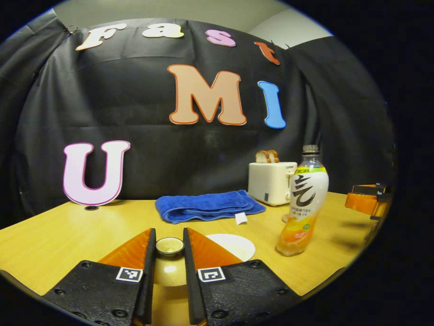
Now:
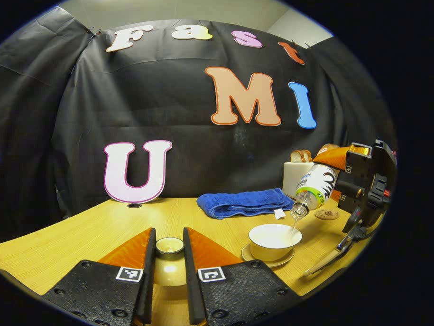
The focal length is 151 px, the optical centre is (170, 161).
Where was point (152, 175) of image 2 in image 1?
[108, 176]
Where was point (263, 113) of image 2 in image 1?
[227, 112]
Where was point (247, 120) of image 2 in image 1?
[209, 119]
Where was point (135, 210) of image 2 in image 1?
[93, 212]
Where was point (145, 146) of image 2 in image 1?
[103, 146]
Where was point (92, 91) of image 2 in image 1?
[56, 90]
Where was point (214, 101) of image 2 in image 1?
[173, 100]
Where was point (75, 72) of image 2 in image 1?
[43, 71]
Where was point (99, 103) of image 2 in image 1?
[61, 102]
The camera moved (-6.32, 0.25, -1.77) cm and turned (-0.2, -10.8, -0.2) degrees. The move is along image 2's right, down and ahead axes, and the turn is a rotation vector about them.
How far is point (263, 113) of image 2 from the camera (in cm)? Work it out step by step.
Same point in image 1: (227, 112)
Lens distortion: too large to triangulate
Depth ≈ 60.5 cm
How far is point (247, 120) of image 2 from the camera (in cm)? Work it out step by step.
Same point in image 1: (209, 119)
Lens distortion: too large to triangulate
Depth ≈ 61.4 cm
